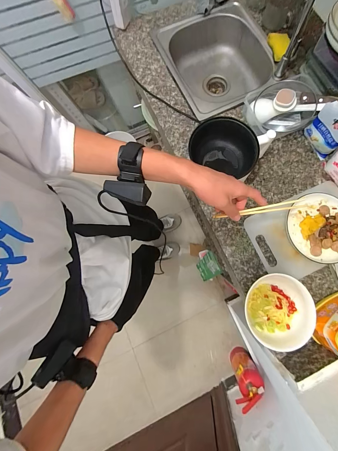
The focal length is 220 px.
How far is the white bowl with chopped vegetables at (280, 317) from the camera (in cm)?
52.9
